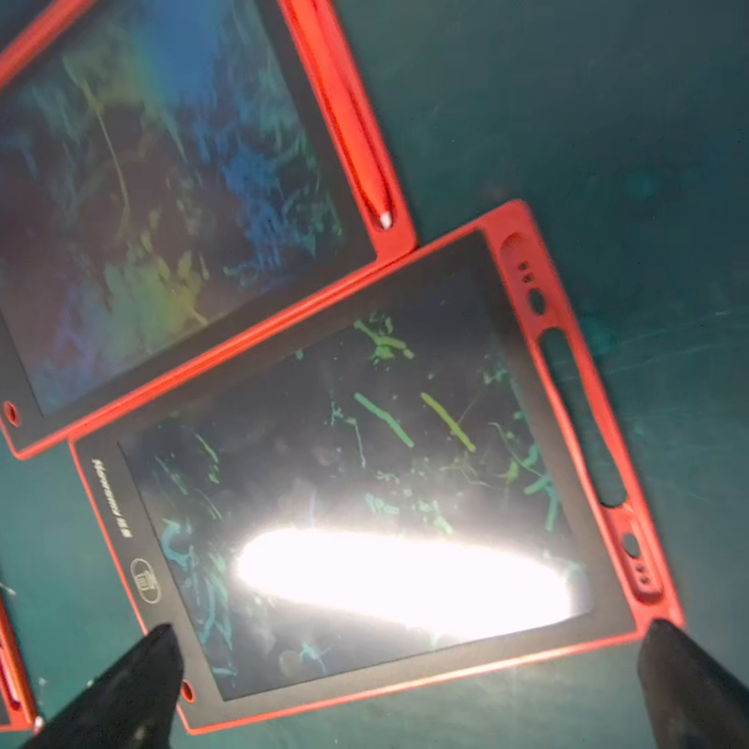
What distance separates the stylus at pixel (337, 102) from the camera?
[A] 349 mm [B] 170 mm
-> B
Relative to the hand, does the stylus at pixel (337, 102) fall on the left or right?
[A] right [B] left
-> B
